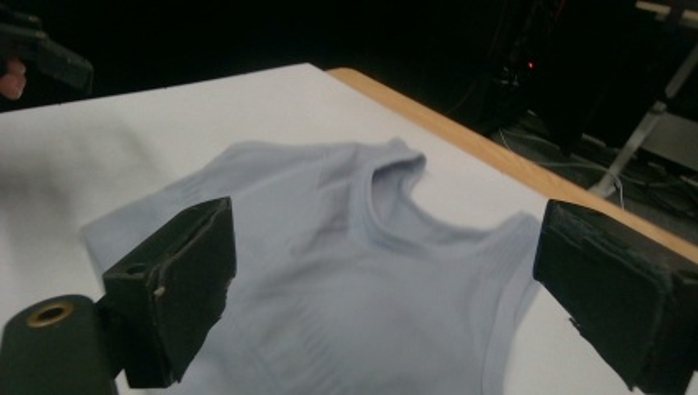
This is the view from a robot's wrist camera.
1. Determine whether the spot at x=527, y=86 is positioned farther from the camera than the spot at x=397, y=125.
Yep
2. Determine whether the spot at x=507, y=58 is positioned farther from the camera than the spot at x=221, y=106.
Yep
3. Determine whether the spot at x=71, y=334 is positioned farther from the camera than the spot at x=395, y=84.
Nope
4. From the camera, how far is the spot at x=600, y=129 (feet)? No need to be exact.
Somewhere near 5 feet.
